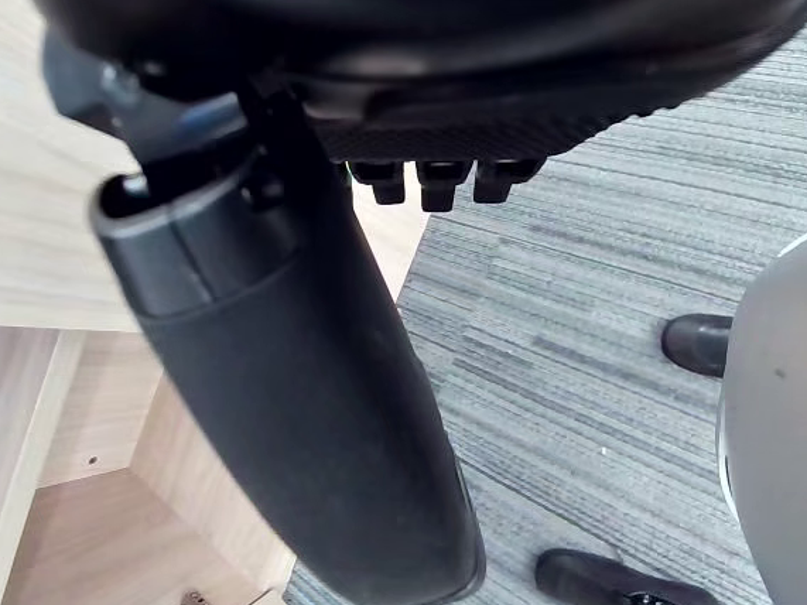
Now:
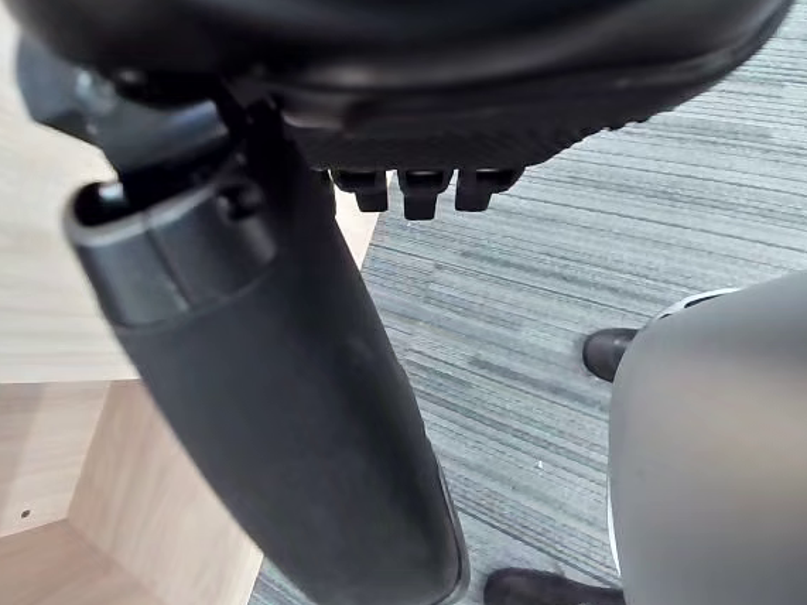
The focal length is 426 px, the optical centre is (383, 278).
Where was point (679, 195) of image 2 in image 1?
[783, 171]
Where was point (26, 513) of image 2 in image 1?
[93, 460]
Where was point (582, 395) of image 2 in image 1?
[657, 382]
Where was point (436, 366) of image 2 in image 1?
[495, 345]
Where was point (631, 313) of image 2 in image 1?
[718, 297]
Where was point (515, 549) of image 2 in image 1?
[570, 533]
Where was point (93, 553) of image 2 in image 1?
[154, 501]
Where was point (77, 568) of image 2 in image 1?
[139, 514]
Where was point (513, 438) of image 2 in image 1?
[576, 423]
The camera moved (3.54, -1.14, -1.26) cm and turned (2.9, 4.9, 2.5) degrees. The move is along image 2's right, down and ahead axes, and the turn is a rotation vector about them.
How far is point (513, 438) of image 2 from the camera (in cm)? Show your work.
Same point in image 1: (576, 423)
Lens distortion: small
Without the rotation = (576, 423) rotated by (-2.9, -4.9, -2.5) degrees = (543, 434)
Disparity in x = 543 - 513 = 30 px
Pixels from centre = 543 - 383 = 160 px
Depth = (focal length * move right - pixels from centre * move ahead) / disparity = (426 * 3.54 - 160 * (-1.26)) / 30 = (1508.04 - (-201.6)) / 30 = 1709.64 / 30 = 57.0 cm
